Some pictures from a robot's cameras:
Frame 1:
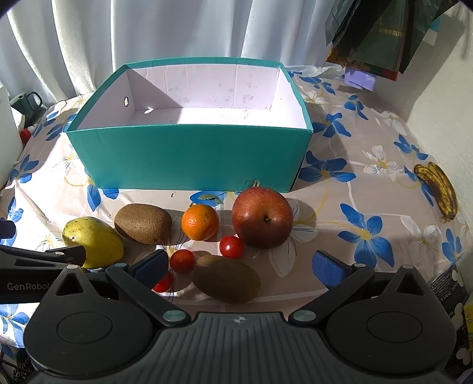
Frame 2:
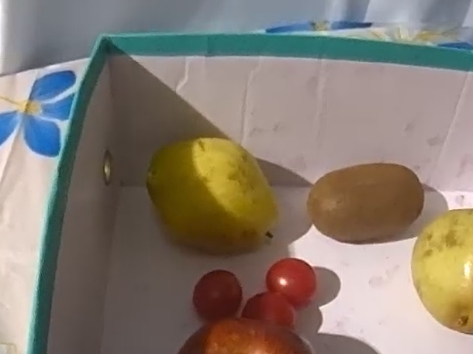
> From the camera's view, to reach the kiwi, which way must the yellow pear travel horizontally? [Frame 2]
Right
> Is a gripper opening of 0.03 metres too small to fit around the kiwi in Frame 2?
Yes
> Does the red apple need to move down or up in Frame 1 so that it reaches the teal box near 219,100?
Up
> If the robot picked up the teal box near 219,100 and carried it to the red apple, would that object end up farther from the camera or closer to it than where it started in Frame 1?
Closer
